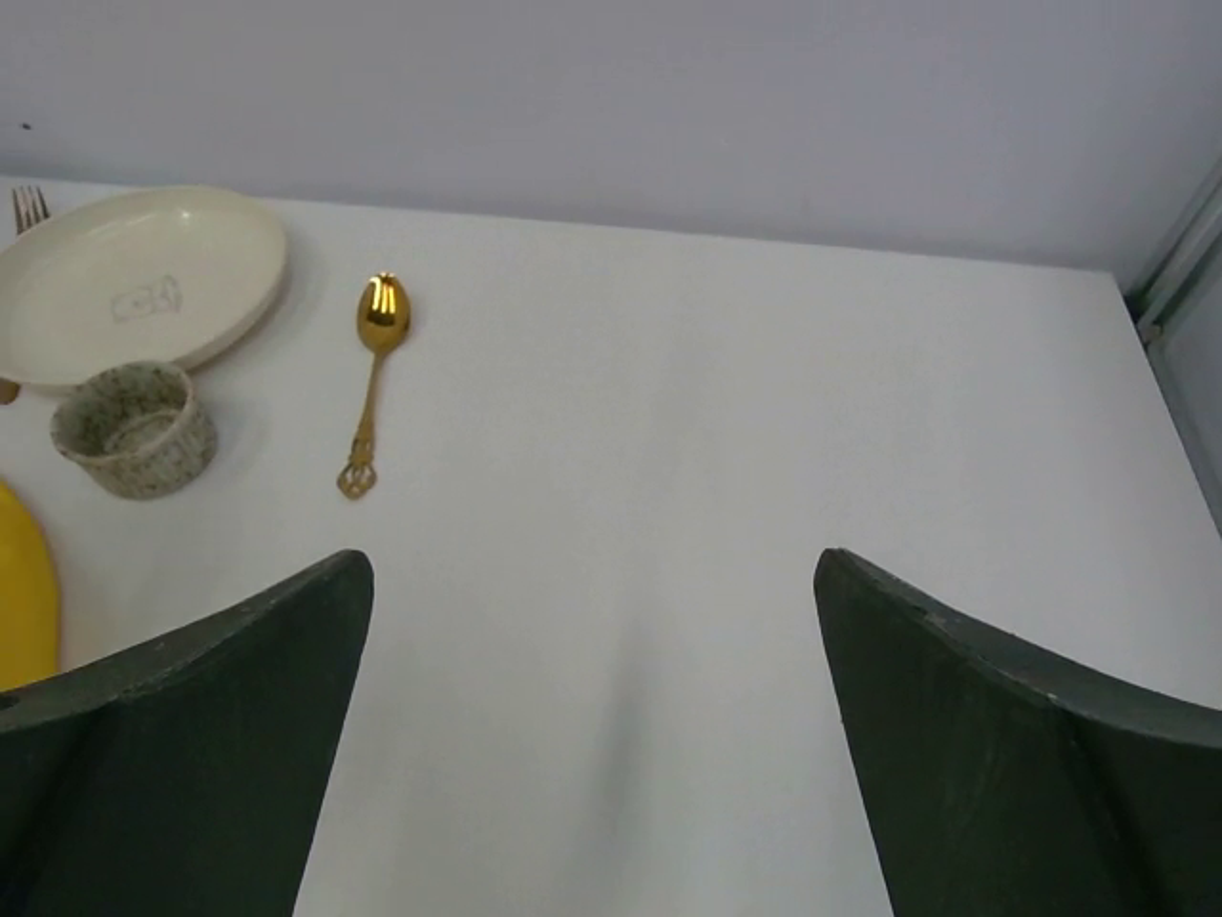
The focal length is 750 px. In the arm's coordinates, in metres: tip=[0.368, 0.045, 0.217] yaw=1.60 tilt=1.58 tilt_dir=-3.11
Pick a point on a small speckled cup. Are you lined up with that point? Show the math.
Small speckled cup: pixel (128, 428)
Spot straight below the gripper: (605, 833)
Gap right in the picture: about -0.275 m
Gap up in the picture: about 0.212 m
Picture right, in the arm's axes = (cos(yaw), sin(yaw)) = (cos(1.60), sin(1.60)) = (-0.029, 1.000)
Picture up, in the arm's axes = (-sin(yaw), cos(yaw)) = (-1.000, -0.029)
Move = gap right * picture right + gap up * picture up = -0.275 * (-0.029, 1.000) + 0.212 * (-1.000, -0.029) = (-0.204, -0.281) m
Target = tip + move = (0.368, 0.045) + (-0.204, -0.281) = (0.164, -0.236) m
Distance to move = sqrt((-0.204)^2 + (-0.281)^2) = 0.347 m
Lined up (within 0.02 m)? 0.347 >= 0.02, so no
